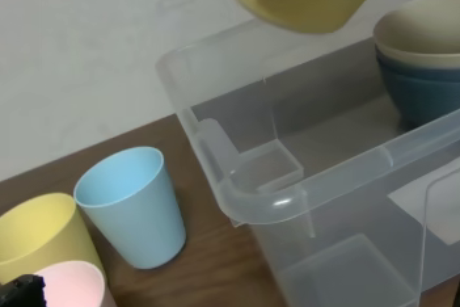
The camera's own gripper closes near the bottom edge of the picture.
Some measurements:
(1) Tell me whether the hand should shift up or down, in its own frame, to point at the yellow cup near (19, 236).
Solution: Down.
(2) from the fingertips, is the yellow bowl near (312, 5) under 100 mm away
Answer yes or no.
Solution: No.
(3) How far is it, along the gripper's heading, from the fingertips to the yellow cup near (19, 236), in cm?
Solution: About 20 cm.
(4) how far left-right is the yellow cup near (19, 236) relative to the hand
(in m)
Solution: 0.18 m left.
